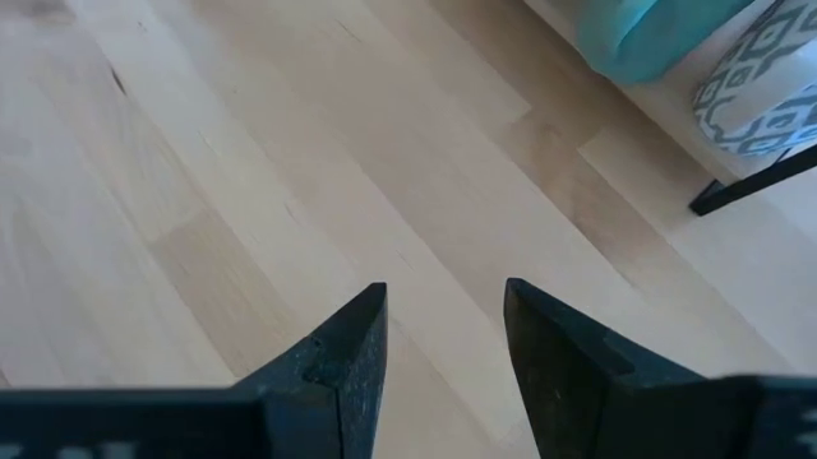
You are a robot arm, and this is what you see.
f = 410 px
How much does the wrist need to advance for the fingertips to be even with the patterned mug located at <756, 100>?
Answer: 13.5 cm
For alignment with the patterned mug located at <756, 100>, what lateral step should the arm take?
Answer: right by 17.6 cm
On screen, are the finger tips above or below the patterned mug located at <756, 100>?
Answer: below
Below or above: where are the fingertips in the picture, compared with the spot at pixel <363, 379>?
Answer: above
